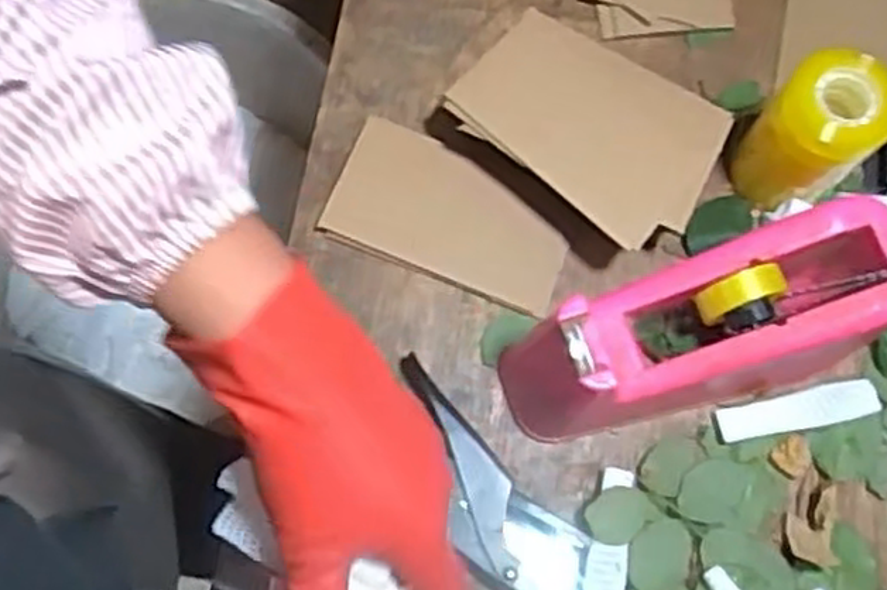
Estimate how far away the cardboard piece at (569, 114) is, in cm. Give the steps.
Edges: (464, 72), (699, 199)
Real size ≈ 15.4 cm
Size in pixels = sqrt((699 - 464)^2 + (199 - 72)^2) = 267 px
Focal length ≈ 970 px
Distance = focal length * real size / size in pixels = 970 * 15.4 / 267 = 55.9 cm
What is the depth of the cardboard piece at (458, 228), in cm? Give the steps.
Edges: (341, 170), (564, 260)
Real size ≈ 14.5 cm
Size in pixels = sqrt((564 - 341)^2 + (260 - 170)^2) = 240 px
Distance = focal length * real size / size in pixels = 970 * 14.5 / 240 = 58.6 cm
